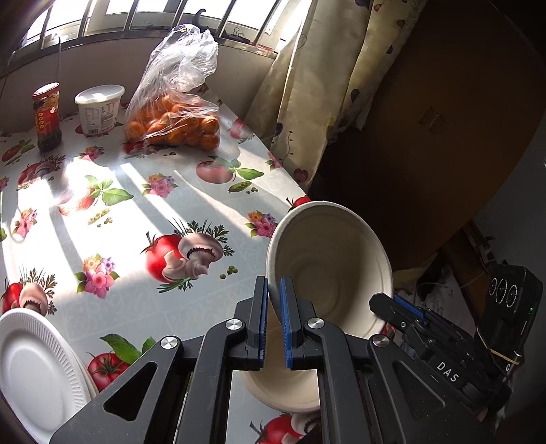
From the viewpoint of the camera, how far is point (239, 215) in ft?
1.05

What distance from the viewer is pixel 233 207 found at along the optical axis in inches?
12.85

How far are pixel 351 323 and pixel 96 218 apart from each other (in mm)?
332

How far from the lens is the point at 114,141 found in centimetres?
30.7

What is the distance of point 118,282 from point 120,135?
1.083 ft

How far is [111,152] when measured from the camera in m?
0.29

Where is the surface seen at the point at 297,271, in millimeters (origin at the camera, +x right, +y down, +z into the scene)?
(23, 37, 185)

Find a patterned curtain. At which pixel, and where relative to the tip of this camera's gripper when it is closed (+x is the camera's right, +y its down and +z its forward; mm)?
(328, 79), offset (147, -425, 298)

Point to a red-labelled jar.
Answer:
(47,116)

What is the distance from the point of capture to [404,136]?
705 mm

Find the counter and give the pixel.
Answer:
[143, 219]

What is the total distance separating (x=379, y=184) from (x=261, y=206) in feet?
2.39

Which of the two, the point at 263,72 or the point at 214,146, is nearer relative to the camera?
the point at 214,146

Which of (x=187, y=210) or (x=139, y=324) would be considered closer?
(x=139, y=324)

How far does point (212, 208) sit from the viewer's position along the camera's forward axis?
1.004ft

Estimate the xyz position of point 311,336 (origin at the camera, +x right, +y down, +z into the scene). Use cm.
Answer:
(1.6, 4.3, 7.5)

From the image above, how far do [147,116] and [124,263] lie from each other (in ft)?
0.93

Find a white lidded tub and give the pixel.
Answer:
(100,109)

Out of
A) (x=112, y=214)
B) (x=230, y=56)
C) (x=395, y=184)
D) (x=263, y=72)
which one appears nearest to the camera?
(x=112, y=214)

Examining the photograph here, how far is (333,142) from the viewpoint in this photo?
0.95 meters

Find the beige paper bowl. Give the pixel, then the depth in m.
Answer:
[333, 260], 0.199 m

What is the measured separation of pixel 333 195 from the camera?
1.03 metres
